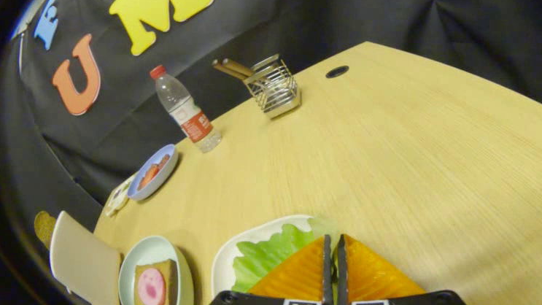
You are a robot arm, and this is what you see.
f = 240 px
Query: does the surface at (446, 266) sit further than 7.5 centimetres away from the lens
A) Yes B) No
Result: A
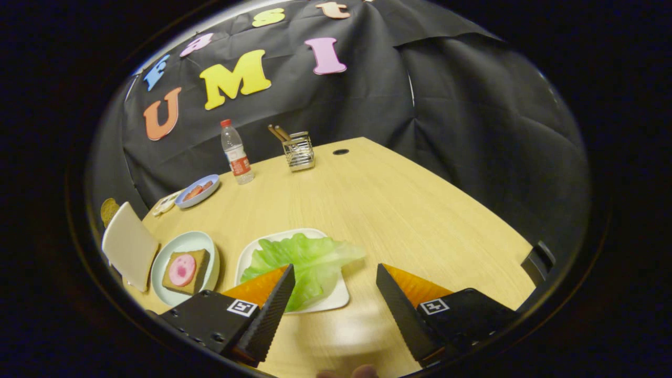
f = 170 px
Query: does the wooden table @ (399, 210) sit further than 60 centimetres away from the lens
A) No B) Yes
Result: A
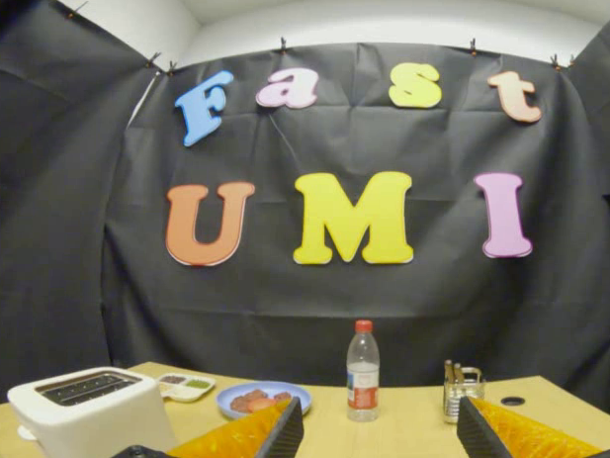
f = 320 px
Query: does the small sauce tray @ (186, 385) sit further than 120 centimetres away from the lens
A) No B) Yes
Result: A
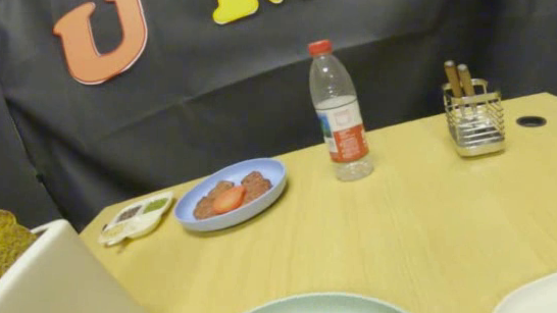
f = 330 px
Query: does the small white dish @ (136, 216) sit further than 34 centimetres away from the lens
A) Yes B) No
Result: A
